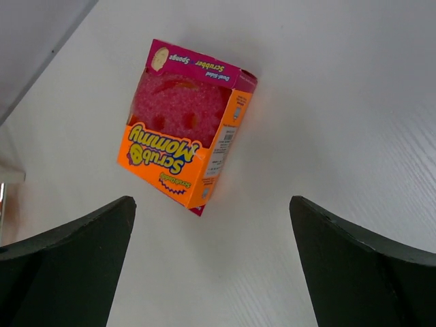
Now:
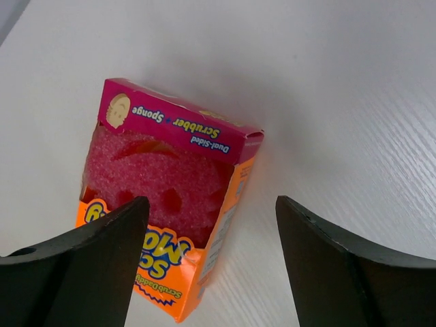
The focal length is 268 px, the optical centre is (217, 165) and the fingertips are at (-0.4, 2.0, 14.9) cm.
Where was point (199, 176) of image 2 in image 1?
[209, 99]
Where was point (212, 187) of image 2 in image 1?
[217, 106]
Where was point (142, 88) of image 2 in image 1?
[177, 45]
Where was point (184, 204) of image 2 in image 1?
[198, 120]
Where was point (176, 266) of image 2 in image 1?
[189, 163]
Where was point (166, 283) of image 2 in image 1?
[181, 177]
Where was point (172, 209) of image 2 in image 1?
[189, 125]
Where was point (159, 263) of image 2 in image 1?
[177, 162]
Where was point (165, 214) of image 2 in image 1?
[184, 128]
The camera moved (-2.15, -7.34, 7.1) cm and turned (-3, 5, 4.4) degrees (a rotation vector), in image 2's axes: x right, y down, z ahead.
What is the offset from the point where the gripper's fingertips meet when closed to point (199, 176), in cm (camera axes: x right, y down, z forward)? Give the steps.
Match in image 1: (209, 99)
Lens distortion: small
Without the rotation = (209, 99) rotated by (3, -5, -4.4) degrees = (179, 85)
Parallax in y = 85 - 176 = -91 px
Pixels from centre = 85 - 165 = -80 px
Depth = (focal length * move down - pixels from centre * move ahead) / parallax = (268 * (-7.34) - (-80) * 7.1) / (-91) = (-1967.12 - (-568)) / (-91) = -1399.12 / (-91) = 15.4 cm
Right of the camera = (x - centre x) * depth / focal length = (199 - 217) * 15.4 / 268 = -1.0 cm
Down from the camera = (y - centre y) * depth / focal length = (176 - 165) * 15.4 / 268 = 0.6 cm
Offset = (right, down, depth) - fingertips = (-1.0, 0.6, 15.4) - (-0.4, 2.0, 14.9) = (-0.6, -1.4, 0.5) cm
Would the fingertips close on that exact spot? maybe
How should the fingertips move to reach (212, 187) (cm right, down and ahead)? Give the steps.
Match in image 1: (217, 106)
Lens distortion: small
Without the rotation = (217, 106) rotated by (3, -5, -4.4) degrees = (188, 92)
Parallax in y = 92 - 187 = -95 px
Pixels from centre = 92 - 165 = -73 px
Depth = (focal length * move down - pixels from centre * move ahead) / parallax = (268 * (-7.34) - (-73) * 7.1) / (-95) = (-1967.12 - (-518.3)) / (-95) = -1448.82 / (-95) = 15.3 cm
Right of the camera = (x - centre x) * depth / focal length = (212 - 217) * 15.3 / 268 = -0.3 cm
Down from the camera = (y - centre y) * depth / focal length = (187 - 165) * 15.3 / 268 = 1.3 cm
Offset = (right, down, depth) - fingertips = (-0.3, 1.3, 15.3) - (-0.4, 2.0, 14.9) = (0.1, -0.7, 0.4) cm
Would the fingertips close on that exact spot? maybe
